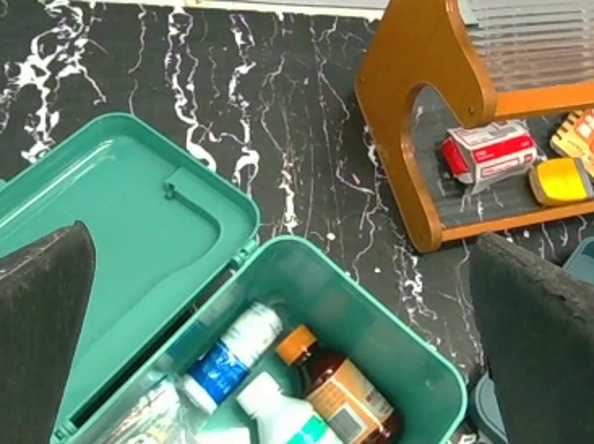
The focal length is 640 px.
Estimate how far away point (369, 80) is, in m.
0.600
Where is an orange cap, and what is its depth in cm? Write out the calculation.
Location: (299, 341)
Edges: (281, 358), (309, 329)
Span in pixels = √((309 - 281)² + (358 - 329)²) = 40 px
Real span ≈ 2.9 cm
Distance from the camera = focal length · real span / span in pixels = 640 · 2.9 / 40 = 46.4 cm
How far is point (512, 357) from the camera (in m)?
0.121
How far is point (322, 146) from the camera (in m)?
0.594
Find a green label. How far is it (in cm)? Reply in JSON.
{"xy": [314, 430], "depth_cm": 42.2}
